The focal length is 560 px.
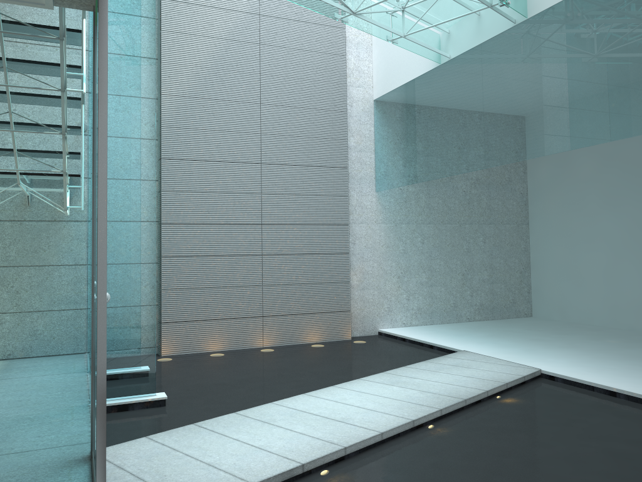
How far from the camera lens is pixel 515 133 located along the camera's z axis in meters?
4.37

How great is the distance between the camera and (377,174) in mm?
6382

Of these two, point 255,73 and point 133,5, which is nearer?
point 133,5

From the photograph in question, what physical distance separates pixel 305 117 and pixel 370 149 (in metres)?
0.93

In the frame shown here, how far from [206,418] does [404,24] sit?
339 cm

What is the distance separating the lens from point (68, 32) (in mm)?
3320

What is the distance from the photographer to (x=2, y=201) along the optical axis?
489 centimetres

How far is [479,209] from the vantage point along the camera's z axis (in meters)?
7.01

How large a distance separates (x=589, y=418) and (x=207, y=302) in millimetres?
3485

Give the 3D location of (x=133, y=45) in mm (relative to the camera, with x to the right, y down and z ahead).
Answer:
(-1210, -1138, 3592)

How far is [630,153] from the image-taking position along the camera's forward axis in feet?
19.6

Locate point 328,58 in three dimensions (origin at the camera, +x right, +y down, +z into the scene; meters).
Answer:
(0.09, -1.78, 6.07)

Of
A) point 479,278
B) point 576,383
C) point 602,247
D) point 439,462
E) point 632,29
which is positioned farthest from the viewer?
point 479,278

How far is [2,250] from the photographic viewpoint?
4.87 m

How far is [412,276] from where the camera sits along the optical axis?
656cm

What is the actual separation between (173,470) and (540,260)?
5949 mm

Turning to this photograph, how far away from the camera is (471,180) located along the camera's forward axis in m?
6.98

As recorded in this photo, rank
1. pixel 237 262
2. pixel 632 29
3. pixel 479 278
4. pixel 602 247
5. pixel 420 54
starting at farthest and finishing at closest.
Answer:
pixel 479 278, pixel 602 247, pixel 237 262, pixel 420 54, pixel 632 29

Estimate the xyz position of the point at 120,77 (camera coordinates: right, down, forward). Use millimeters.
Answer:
(-1279, -920, 3549)

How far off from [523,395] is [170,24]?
4.49m

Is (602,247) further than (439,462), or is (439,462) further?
(602,247)

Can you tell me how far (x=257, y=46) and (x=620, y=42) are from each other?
345 centimetres
